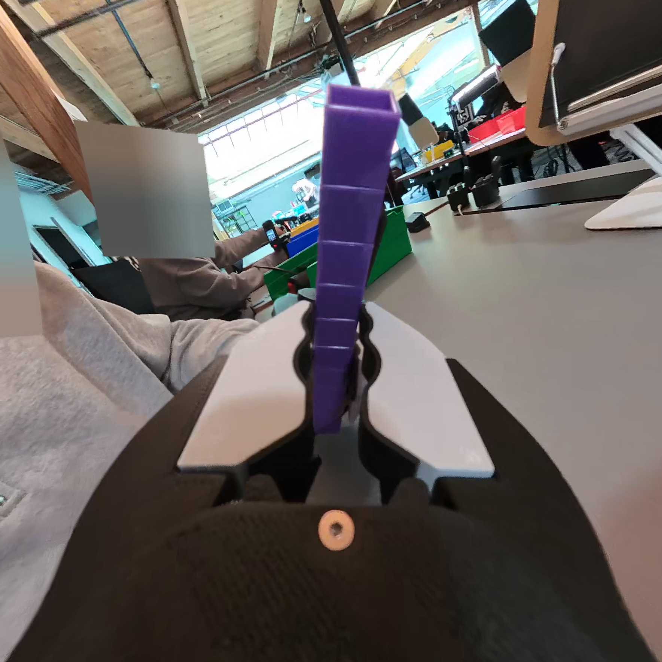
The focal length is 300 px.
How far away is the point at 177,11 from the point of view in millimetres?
3149

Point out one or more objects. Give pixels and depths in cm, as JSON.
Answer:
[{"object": "bar", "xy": [352, 212], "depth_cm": 9.5}, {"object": "green bin", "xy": [391, 246], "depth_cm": 63.4}]

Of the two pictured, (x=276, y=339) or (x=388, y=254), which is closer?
(x=276, y=339)

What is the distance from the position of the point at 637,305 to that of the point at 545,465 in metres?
0.290

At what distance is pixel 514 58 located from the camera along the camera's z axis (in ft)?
5.203

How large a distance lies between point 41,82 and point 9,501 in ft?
7.114

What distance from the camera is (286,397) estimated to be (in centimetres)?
8.2

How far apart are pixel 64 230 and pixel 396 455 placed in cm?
670.0

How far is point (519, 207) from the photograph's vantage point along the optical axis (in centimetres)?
60.3

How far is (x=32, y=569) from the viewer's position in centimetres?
18.8

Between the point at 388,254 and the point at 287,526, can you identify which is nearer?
the point at 287,526

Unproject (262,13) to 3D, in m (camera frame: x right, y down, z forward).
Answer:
(-0.968, -4.542, 4.190)

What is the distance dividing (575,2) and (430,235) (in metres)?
0.424

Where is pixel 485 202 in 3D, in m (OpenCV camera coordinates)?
(0.377, -0.313, 0.712)

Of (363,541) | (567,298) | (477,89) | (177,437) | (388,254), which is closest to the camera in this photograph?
(363,541)

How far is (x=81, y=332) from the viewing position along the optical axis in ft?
1.004

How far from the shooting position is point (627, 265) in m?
0.300

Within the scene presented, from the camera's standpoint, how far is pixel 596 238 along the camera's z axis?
36.9cm
